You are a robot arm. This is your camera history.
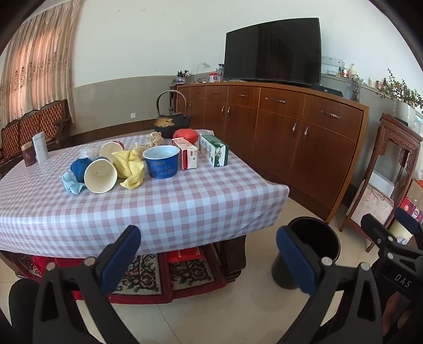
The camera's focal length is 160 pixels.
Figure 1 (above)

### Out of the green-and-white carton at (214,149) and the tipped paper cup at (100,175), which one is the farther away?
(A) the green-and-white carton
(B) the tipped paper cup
(A) the green-and-white carton

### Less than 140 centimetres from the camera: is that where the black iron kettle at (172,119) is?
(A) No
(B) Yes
(B) Yes

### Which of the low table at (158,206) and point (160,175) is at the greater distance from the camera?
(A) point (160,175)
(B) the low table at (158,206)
(A) point (160,175)

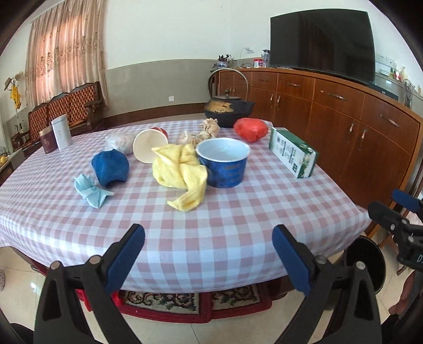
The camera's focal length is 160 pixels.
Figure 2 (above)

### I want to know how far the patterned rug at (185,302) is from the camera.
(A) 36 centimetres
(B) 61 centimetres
(A) 36 centimetres

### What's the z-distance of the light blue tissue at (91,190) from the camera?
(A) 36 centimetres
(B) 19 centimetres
(B) 19 centimetres

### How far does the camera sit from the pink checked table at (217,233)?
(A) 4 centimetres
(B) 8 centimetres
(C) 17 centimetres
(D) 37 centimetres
(C) 17 centimetres

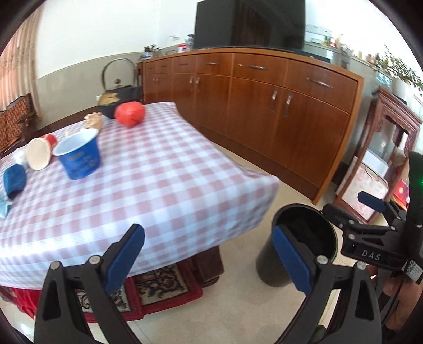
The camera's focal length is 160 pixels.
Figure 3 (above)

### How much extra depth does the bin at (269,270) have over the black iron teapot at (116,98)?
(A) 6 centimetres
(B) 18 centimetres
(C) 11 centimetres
(A) 6 centimetres

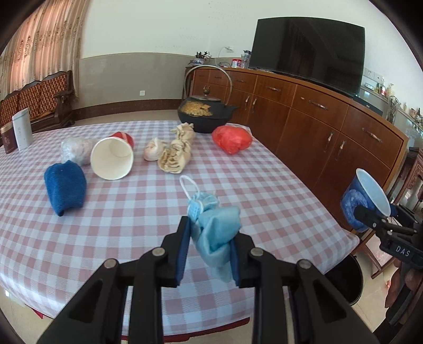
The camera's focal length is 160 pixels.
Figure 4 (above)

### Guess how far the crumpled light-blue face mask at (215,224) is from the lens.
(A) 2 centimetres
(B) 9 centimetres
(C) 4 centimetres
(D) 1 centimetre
(B) 9 centimetres

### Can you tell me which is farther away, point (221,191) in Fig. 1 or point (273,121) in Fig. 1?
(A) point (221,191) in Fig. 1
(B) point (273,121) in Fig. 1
(B) point (273,121) in Fig. 1

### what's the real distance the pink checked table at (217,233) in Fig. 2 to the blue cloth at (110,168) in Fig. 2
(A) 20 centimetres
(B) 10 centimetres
(A) 20 centimetres

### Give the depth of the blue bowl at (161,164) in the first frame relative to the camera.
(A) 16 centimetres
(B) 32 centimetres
(B) 32 centimetres

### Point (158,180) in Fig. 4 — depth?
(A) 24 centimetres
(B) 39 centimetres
(A) 24 centimetres

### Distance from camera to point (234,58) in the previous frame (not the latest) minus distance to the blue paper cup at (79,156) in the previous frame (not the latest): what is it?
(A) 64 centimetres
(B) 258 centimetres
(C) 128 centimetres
(A) 64 centimetres

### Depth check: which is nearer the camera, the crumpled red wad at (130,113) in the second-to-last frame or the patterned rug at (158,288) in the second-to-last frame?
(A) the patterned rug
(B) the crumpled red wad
(B) the crumpled red wad

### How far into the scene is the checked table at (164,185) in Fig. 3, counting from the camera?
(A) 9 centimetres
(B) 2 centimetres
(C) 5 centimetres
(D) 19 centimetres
(D) 19 centimetres

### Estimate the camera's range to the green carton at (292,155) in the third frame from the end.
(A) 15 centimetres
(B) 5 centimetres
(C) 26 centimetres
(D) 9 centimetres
(C) 26 centimetres

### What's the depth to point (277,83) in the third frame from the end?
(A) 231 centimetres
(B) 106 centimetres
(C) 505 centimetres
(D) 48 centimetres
(B) 106 centimetres

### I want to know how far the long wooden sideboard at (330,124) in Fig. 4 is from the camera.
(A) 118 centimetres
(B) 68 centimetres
(B) 68 centimetres

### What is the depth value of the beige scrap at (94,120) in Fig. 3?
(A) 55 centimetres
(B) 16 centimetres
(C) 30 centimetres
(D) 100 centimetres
(C) 30 centimetres

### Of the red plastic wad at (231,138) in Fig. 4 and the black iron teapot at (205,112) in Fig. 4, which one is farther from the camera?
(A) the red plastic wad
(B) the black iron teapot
(B) the black iron teapot

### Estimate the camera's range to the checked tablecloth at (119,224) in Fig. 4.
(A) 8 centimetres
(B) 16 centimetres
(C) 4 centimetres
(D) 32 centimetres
(B) 16 centimetres

